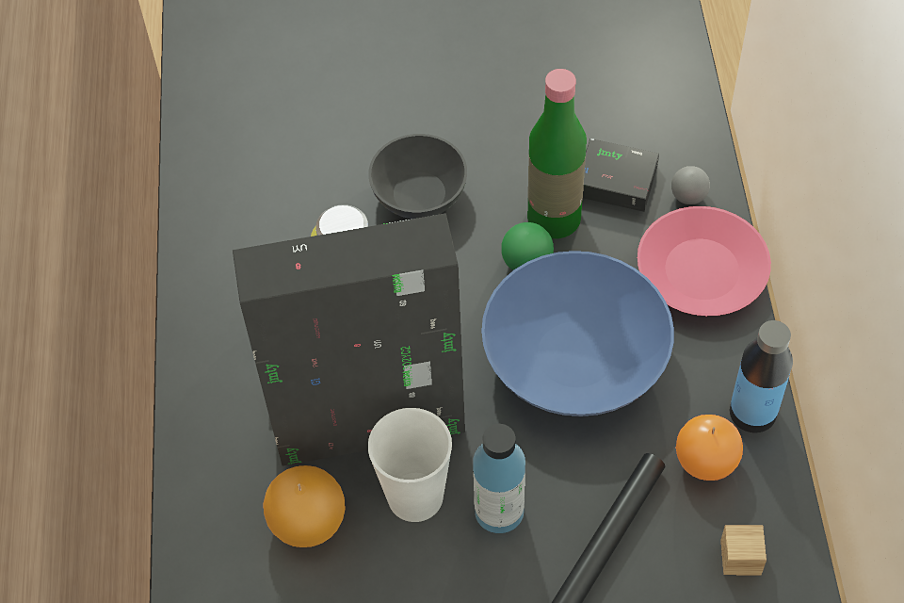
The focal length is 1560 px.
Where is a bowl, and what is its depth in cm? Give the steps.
Location: (577, 333)
Opposite edges: (482, 326), (672, 340)
Apparent span = √((672 − 482)² + (340 − 326)²) = 191 px
True span ≈ 19.6 cm
Depth = focal length × true span / apparent span = 1560 × 19.6 / 191 = 160.1 cm
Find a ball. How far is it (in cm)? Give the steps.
Location: (690, 185)
Opposite edges: (671, 185), (709, 185)
Apparent span = 709 − 671 = 38 px
True span ≈ 4.1 cm
Depth = focal length × true span / apparent span = 1560 × 4.1 / 38 = 168.3 cm
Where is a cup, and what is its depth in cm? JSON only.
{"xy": [411, 457], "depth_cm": 155.2}
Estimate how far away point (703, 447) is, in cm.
152.1
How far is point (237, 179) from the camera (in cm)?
178.7
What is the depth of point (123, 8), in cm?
238.9
